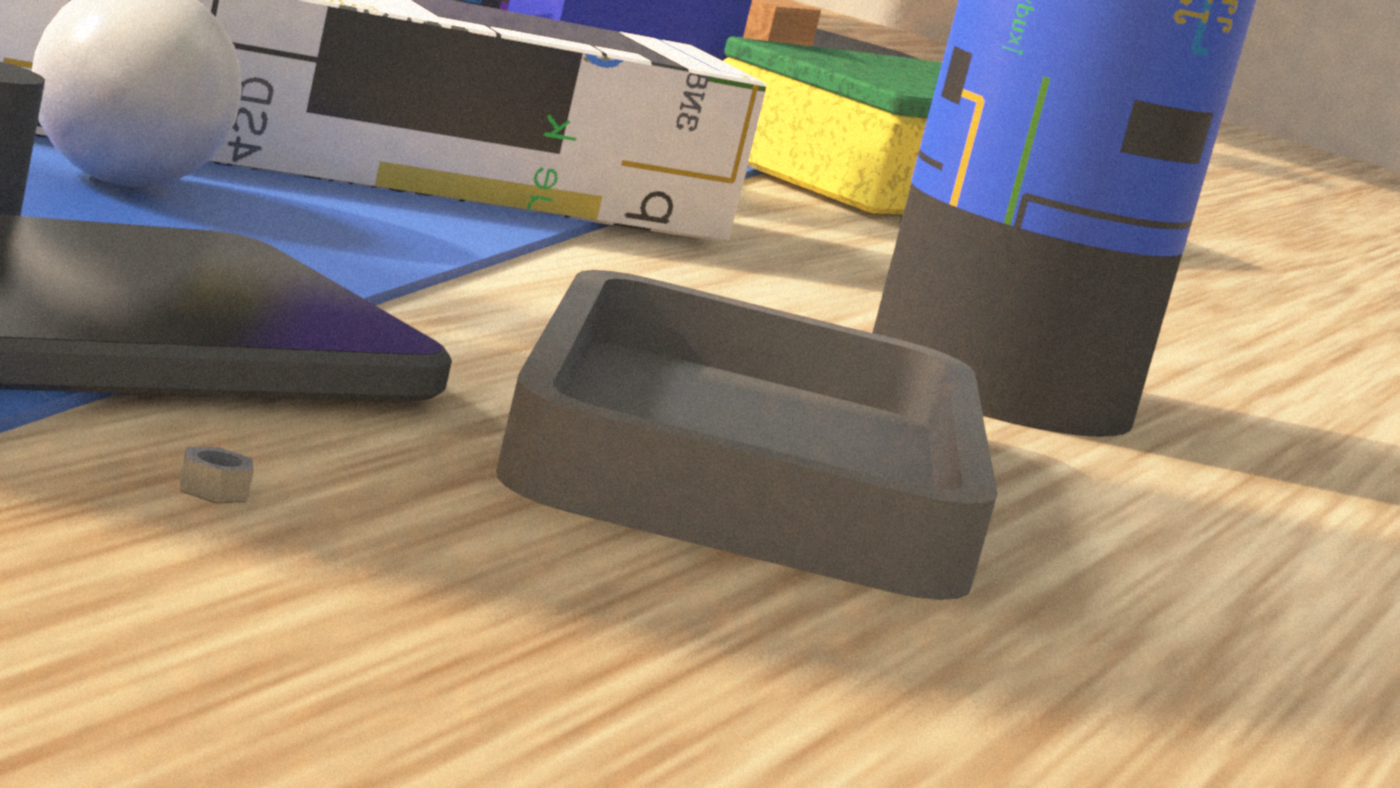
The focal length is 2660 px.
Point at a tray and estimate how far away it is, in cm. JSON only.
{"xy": [764, 404], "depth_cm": 50.3}
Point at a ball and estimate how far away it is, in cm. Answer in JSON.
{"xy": [137, 88], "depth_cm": 53.2}
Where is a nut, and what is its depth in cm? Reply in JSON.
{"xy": [216, 475], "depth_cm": 37.7}
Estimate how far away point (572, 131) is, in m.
0.63
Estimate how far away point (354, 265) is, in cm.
53.6
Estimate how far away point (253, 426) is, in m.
0.42
